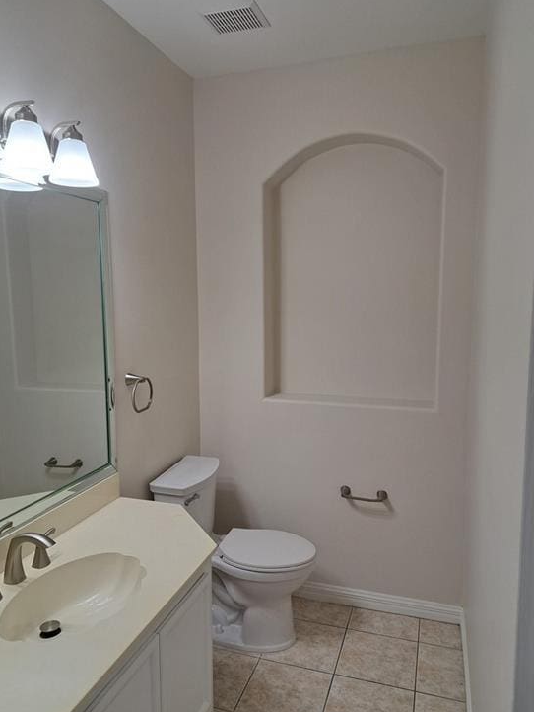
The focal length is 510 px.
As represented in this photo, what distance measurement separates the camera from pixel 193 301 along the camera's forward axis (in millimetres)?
2676

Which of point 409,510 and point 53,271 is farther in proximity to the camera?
point 409,510

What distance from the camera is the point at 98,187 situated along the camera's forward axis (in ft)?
6.19

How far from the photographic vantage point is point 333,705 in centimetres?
196

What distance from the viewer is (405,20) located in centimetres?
207

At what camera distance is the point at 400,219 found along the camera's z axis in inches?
97.6

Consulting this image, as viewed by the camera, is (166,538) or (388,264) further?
(388,264)

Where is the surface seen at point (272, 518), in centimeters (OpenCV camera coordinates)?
(3, 87, 272)

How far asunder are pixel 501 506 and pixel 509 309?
1.47ft

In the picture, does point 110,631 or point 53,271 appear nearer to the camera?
point 110,631

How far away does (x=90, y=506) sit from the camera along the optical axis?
6.05ft

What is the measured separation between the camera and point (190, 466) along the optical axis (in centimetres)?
245

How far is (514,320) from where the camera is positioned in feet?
3.44

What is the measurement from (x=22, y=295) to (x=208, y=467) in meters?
1.23

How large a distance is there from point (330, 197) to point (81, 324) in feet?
4.65

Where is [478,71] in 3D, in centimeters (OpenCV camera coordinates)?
(91, -122, 218)

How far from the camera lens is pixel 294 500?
2.67 meters

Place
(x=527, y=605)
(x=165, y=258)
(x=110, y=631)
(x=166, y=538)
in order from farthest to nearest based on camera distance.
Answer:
(x=165, y=258) > (x=166, y=538) > (x=110, y=631) > (x=527, y=605)

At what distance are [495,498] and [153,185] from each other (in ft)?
6.05

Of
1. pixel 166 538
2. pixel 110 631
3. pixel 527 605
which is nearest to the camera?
pixel 527 605

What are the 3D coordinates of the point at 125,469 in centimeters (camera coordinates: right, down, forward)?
(-59, 48, 212)

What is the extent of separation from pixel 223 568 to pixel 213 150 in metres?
2.03

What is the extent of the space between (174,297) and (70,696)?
1.76m
